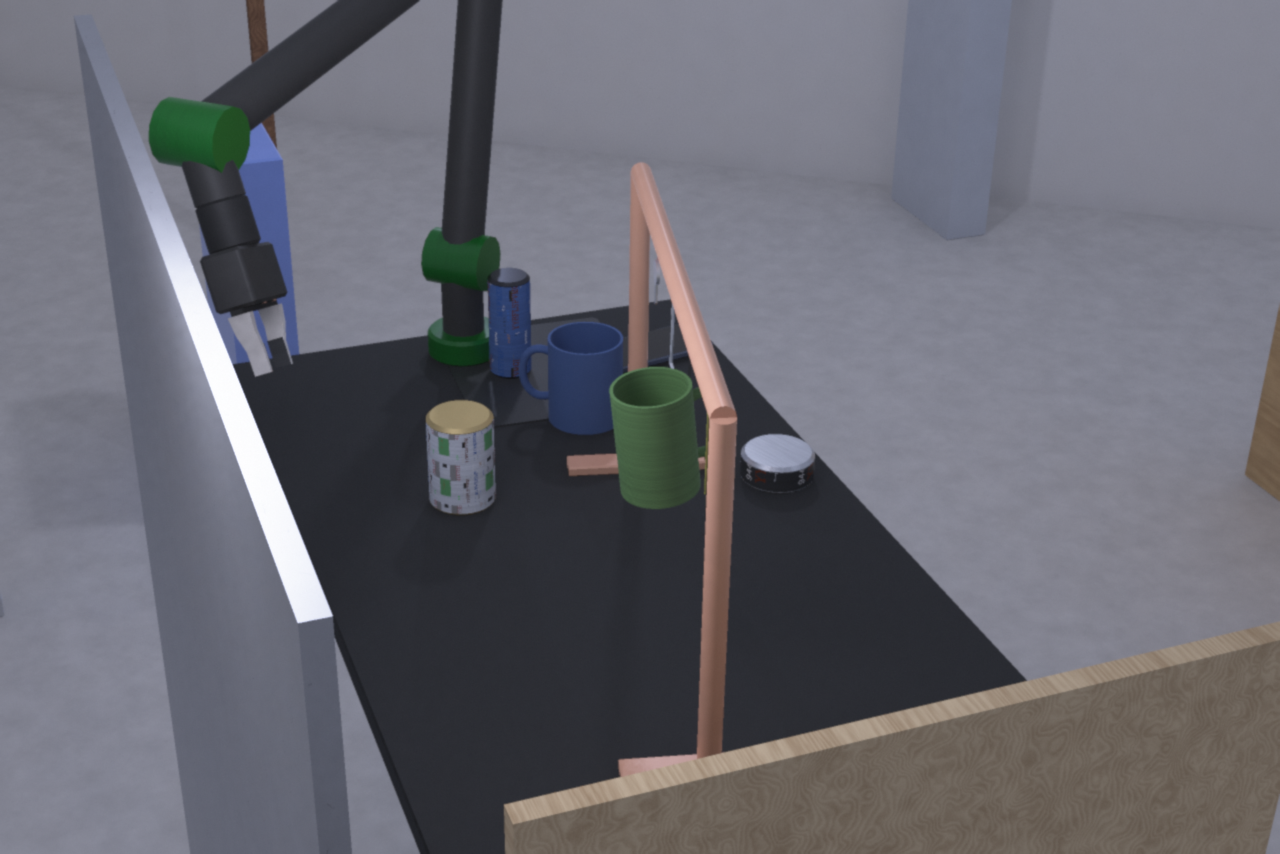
Input: Which is the more faraway one, the spot at pixel (x=997, y=578) or the can @ (x=777, y=464)? Answer in a sentence.
Output: Out of the spot at pixel (x=997, y=578) and the can @ (x=777, y=464), the one further from the camera is the spot at pixel (x=997, y=578).
Input: is the mug @ (x=578, y=375) closer than 3.4 metres to the camera
Output: yes
Input: Of the two, the spot at pixel (x=1024, y=690) and the spot at pixel (x=426, y=158), which one is farther back? Answer in a sentence.
Output: Looking at the spot at pixel (x=1024, y=690) and the spot at pixel (x=426, y=158), the one further back is the spot at pixel (x=426, y=158).
Input: Can you tell how far the spot at pixel (x=336, y=55) is from the camera? [metres] Answer in a sentence.
Output: The spot at pixel (x=336, y=55) has a depth from the camera of 1.98 metres.
Input: Please tell me whether the spot at pixel (x=1128, y=599) or the spot at pixel (x=715, y=459) is farther from the camera. Answer in a sentence.
Output: Of the spot at pixel (x=1128, y=599) and the spot at pixel (x=715, y=459), the camera is farther from the spot at pixel (x=1128, y=599).
